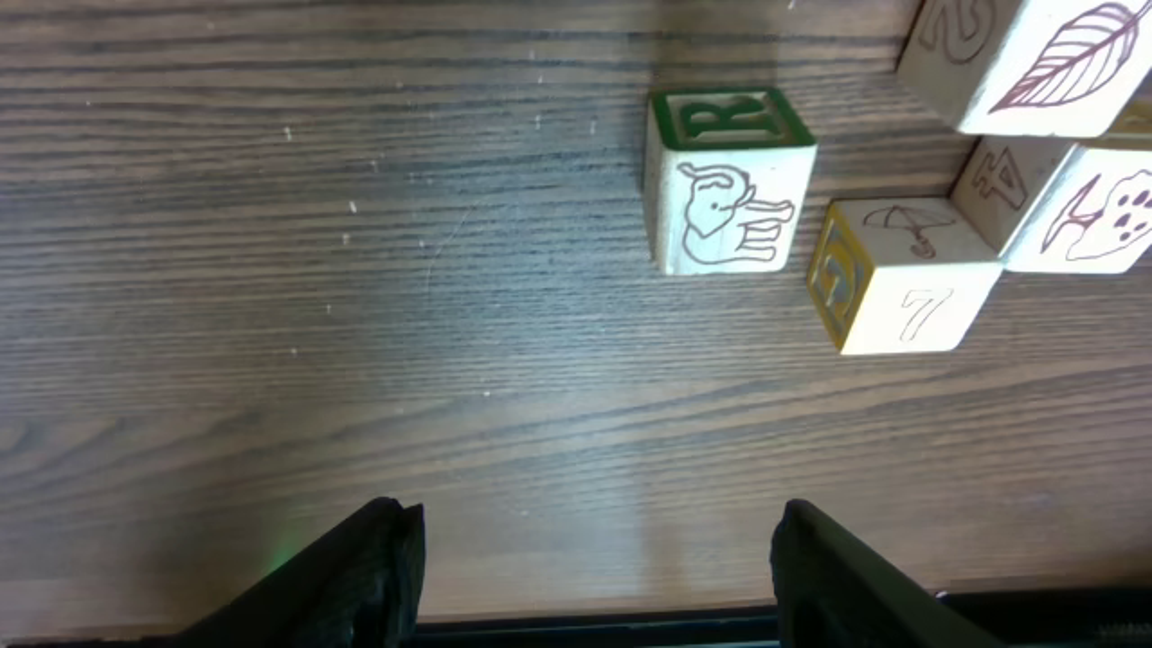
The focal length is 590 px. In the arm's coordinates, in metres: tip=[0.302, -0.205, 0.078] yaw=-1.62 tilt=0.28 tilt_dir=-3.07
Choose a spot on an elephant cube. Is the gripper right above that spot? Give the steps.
Elephant cube: at (729, 159)
Going straight down, the gripper lands at: (565, 236)
Gap right in the image ≈ 0.031 m
Gap up in the image ≈ 0.038 m
Image right, in the arm's axes = (cos(yaw), sin(yaw)) = (cos(-1.62), sin(-1.62)) = (-0.049, -0.999)
Image up, in the arm's axes = (-sin(yaw), cos(yaw)) = (0.999, -0.049)
Move = gap right × image right + gap up × image up = 0.031 × (-0.049, -0.999) + 0.038 × (0.999, -0.049) = (0.036, -0.033) m
New position = tip + move = (0.302, -0.205) + (0.036, -0.033) = (0.338, -0.238) m
Length of the move = √(0.036² + (-0.033)²) = 0.049 m
Lined up (within 0.02 m)? 0.049 ≥ 0.02, so no
